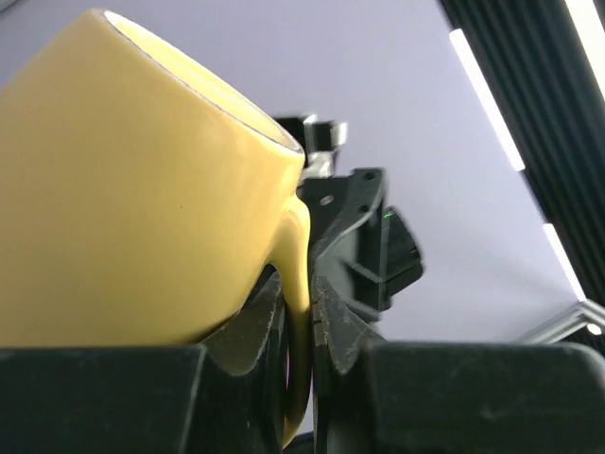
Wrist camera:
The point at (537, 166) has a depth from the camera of two hundred eighty centimetres.
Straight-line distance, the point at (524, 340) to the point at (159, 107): ninety-three centimetres.
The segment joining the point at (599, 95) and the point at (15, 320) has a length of two hundred sixty-one centimetres.
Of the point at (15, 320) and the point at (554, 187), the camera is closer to the point at (15, 320).
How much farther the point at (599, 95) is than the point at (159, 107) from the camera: one hundred ninety-seven centimetres.
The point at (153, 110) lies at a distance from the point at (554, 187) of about three hundred eighteen centimetres.
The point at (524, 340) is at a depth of eighty-four centimetres.
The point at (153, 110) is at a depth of eight centimetres.
